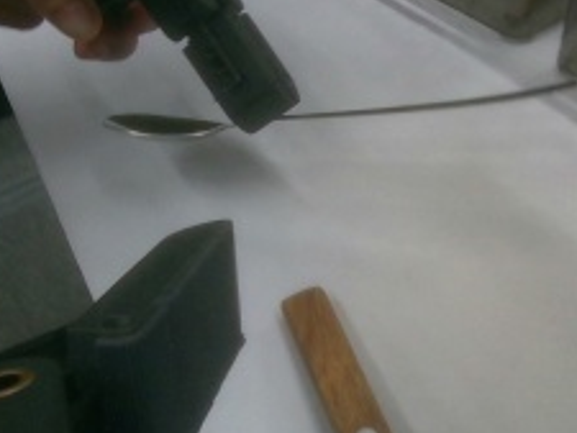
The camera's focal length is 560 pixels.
closest to cam between the spoon at (352, 111) and the fork at (352, 413)? Answer in a sentence. -> The fork is nearer.
Check which of the surface at (529, 149) and the surface at (55, 239) is farther from the camera. Answer in a sentence. -> The surface at (55, 239) is deeper.
How far away does the surface at (542, 211) sit from the point where this was shot? Answer in a sentence. -> I'd estimate 0.213 meters.
Where along the depth axis is the surface at (462, 308), counting from the camera? Tell me briefly. -> About 0.190 meters from the camera.
Is the surface at (8, 290) nearer than 2 meters to the camera or not? -> Yep
What depth would a depth sensor at the camera report for the surface at (119, 393)? Tell me briefly. -> Roughly 0.067 meters from the viewpoint.
